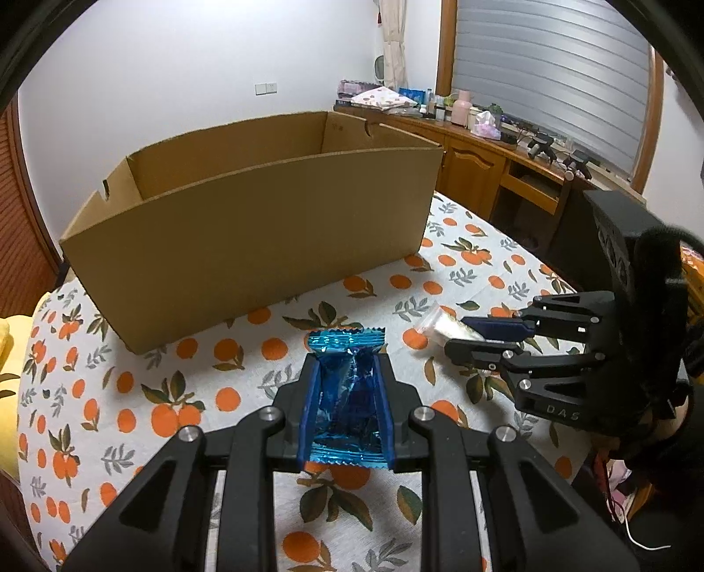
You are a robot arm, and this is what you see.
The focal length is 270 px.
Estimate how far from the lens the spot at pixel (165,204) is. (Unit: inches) 4.7
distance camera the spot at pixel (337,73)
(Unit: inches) 65.8
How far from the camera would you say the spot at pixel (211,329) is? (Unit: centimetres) 20.1
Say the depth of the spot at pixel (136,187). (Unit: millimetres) 252
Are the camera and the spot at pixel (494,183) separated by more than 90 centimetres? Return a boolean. true
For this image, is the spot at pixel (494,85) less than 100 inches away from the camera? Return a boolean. true
